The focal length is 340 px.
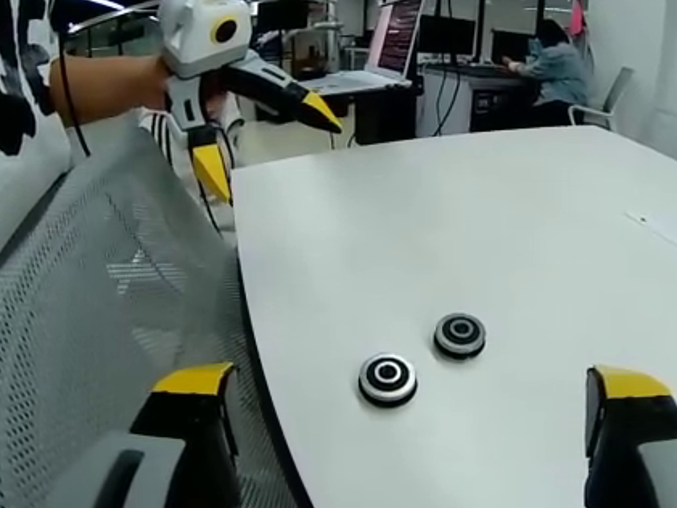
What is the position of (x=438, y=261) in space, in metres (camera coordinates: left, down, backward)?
(-0.110, 0.009, -0.367)

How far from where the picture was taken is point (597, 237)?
0.372m

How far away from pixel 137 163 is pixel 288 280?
0.198 m

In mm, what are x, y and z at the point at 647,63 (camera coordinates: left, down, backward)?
(-1878, -1154, -1188)

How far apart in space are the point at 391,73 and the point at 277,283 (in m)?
0.679

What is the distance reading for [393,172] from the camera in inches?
22.48

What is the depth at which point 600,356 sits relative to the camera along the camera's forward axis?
228 millimetres

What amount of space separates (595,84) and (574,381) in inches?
95.58

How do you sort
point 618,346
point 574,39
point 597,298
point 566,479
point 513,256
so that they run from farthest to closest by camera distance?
point 574,39, point 513,256, point 597,298, point 618,346, point 566,479

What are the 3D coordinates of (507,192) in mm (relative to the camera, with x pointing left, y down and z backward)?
(-271, -97, -494)

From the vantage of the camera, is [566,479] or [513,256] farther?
[513,256]

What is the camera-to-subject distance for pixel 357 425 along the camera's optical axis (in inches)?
8.77

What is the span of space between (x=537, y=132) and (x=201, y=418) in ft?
3.210

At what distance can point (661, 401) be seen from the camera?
0.076 metres

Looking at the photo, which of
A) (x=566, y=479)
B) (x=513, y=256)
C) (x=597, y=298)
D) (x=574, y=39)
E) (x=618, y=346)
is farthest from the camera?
(x=574, y=39)

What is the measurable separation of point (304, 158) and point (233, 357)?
45.5cm

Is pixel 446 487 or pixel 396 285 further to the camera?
pixel 396 285

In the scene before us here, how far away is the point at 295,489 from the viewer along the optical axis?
19.5cm

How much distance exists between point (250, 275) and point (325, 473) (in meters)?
0.230

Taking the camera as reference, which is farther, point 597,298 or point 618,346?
point 597,298

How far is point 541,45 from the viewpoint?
168.2 cm

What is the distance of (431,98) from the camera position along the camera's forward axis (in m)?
2.100

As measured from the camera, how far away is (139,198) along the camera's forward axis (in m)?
0.270
